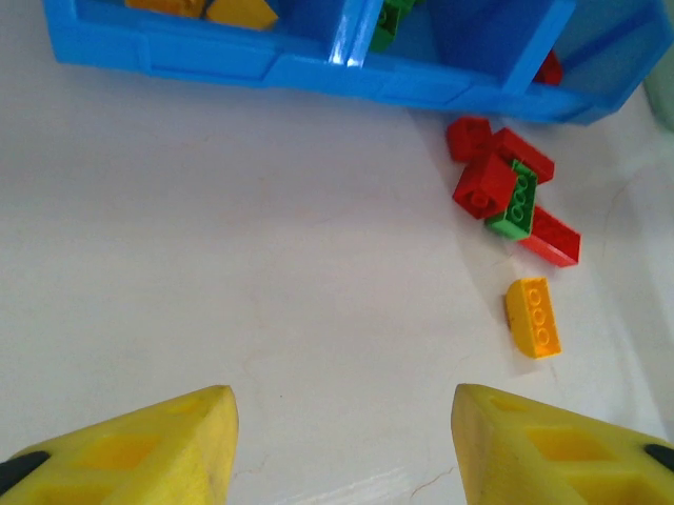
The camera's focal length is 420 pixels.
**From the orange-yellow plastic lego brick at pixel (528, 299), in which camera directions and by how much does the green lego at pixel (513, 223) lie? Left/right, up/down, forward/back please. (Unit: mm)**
Left 5 mm, up 63 mm, forward 18 mm.

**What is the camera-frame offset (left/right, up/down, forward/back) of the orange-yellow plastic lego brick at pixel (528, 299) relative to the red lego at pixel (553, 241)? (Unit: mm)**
Left 35 mm, down 48 mm, back 28 mm.

